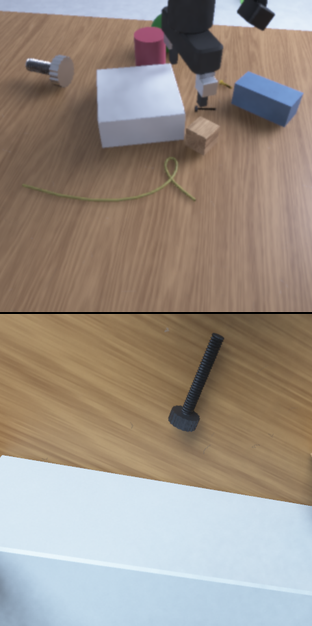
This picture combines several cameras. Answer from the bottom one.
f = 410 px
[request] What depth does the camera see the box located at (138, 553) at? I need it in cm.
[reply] 11.8 cm
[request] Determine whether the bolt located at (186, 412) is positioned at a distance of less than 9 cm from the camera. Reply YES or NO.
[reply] NO
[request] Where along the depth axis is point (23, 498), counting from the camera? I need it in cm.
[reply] 13.2 cm
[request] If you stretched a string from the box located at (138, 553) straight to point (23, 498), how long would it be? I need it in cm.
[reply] 4.2 cm
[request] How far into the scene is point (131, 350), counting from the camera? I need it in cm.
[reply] 12.6 cm
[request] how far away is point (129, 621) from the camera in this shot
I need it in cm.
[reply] 12.5 cm
